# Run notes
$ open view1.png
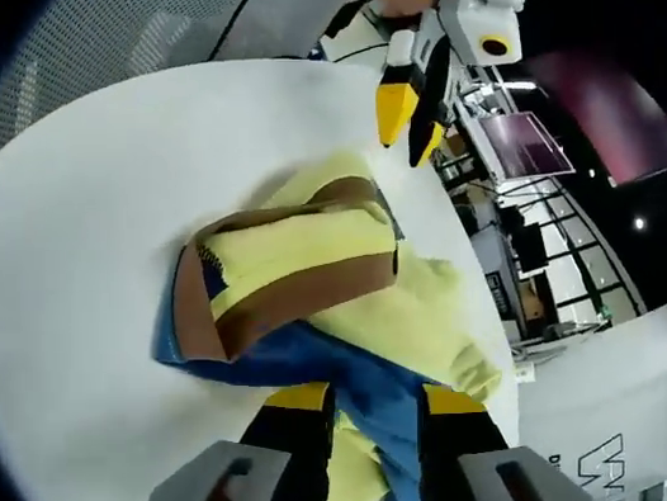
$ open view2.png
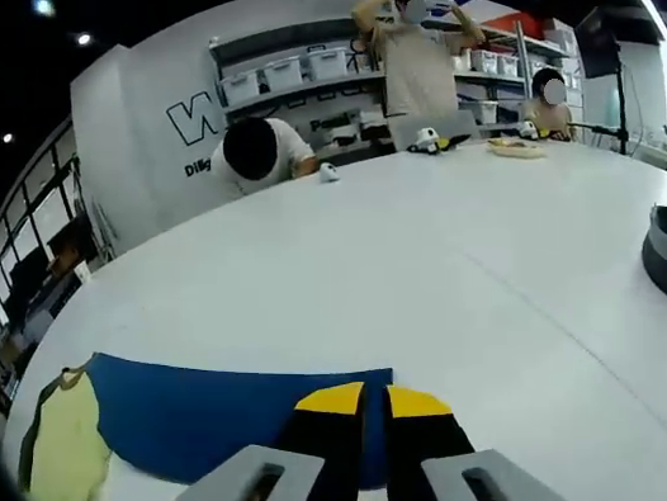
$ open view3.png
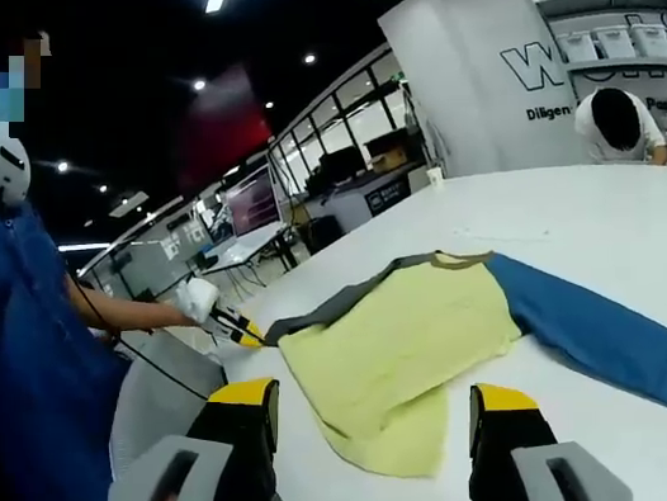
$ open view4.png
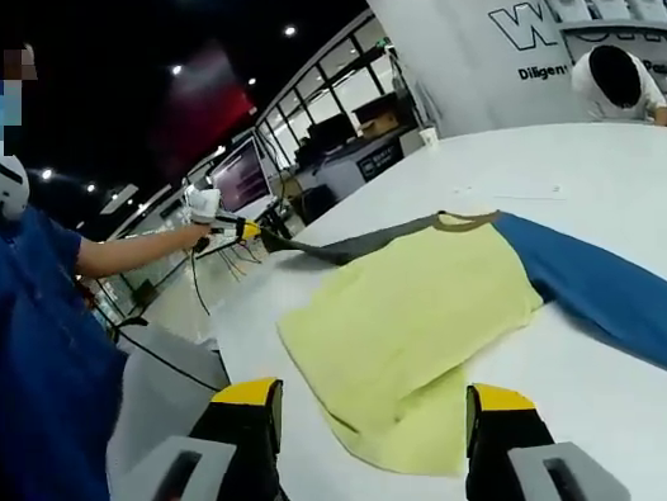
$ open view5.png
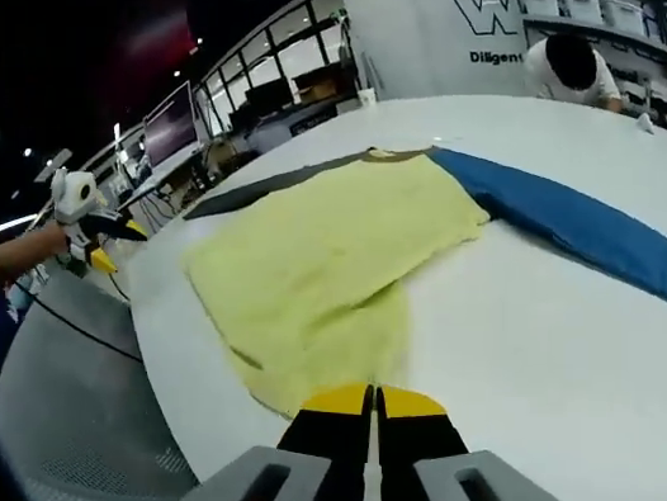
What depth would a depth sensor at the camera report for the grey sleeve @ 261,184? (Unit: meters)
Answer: From the lens, the grey sleeve @ 261,184 is about 0.547 meters away.
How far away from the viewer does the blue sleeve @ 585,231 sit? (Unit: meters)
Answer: In this image, the depth of the blue sleeve @ 585,231 is roughly 0.161 meters.
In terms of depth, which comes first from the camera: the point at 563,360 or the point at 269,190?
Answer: Comparing how far the point at 563,360 and the point at 269,190 are from the camera, the nearer is the point at 563,360.
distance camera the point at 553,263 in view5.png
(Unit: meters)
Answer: The distance from the camera to the point at 553,263 in view5.png comes out to 0.158 meters.
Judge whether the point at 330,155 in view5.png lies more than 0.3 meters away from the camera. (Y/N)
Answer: Y
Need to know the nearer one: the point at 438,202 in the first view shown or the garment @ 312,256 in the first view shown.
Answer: Of the point at 438,202 in the first view shown and the garment @ 312,256 in the first view shown, the camera is closer to the garment @ 312,256 in the first view shown.
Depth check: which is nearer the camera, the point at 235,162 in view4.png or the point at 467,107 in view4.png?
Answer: Comparing how far the point at 235,162 in view4.png and the point at 467,107 in view4.png are from the camera, the nearer is the point at 235,162 in view4.png.
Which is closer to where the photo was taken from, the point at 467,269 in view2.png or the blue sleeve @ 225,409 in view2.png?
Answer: The nearer to the camera, of the point at 467,269 in view2.png and the blue sleeve @ 225,409 in view2.png, is the blue sleeve @ 225,409 in view2.png.
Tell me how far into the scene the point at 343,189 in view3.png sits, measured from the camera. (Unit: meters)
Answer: From the lens, the point at 343,189 in view3.png is about 2.743 meters away.
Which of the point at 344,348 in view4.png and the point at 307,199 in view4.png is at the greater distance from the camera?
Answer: Ranking the point at 344,348 in view4.png and the point at 307,199 in view4.png by depth, the farther comes out as the point at 307,199 in view4.png.
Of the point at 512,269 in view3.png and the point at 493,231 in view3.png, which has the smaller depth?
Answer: Of the point at 512,269 in view3.png and the point at 493,231 in view3.png, the one in front from the camera's view is the point at 512,269 in view3.png.
